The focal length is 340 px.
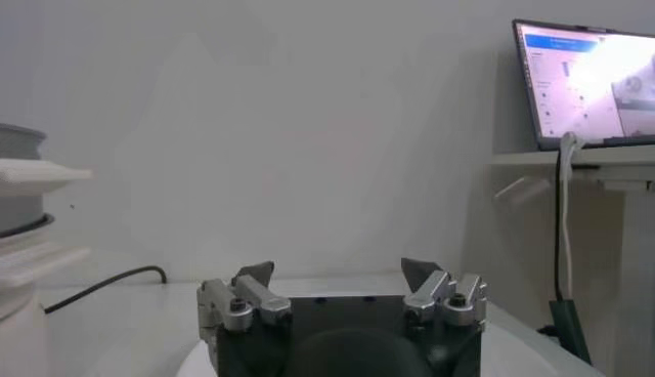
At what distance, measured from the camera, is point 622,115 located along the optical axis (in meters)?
0.62

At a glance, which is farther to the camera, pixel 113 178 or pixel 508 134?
pixel 508 134

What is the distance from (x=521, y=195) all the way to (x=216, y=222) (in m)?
0.54

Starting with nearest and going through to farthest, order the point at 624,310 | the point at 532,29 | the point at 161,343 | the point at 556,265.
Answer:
the point at 161,343
the point at 556,265
the point at 624,310
the point at 532,29

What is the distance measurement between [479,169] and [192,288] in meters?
0.57

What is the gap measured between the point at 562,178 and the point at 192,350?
0.49m

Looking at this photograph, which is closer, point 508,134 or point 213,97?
point 213,97

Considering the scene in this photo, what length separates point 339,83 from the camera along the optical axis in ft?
1.98

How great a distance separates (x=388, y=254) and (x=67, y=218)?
1.801ft

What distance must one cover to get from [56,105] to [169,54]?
18.9cm

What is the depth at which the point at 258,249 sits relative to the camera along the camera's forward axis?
0.59 m

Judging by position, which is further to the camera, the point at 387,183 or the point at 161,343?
the point at 387,183

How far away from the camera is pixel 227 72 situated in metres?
0.56

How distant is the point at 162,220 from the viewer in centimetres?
56.1

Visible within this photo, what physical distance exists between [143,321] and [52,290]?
0.22 metres

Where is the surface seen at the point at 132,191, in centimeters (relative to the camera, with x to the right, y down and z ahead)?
(-32.4, -0.6, 54.9)

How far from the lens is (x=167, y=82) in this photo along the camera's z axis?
1.798 feet

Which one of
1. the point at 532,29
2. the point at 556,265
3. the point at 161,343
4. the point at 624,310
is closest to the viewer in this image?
the point at 161,343

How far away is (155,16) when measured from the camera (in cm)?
53.7

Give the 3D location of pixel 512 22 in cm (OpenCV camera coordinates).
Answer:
(34.0, -32.1, 62.2)

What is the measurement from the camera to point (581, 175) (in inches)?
21.06

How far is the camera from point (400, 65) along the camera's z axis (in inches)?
24.59

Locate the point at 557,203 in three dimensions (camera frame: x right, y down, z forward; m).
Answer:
(0.303, 0.012, 0.446)
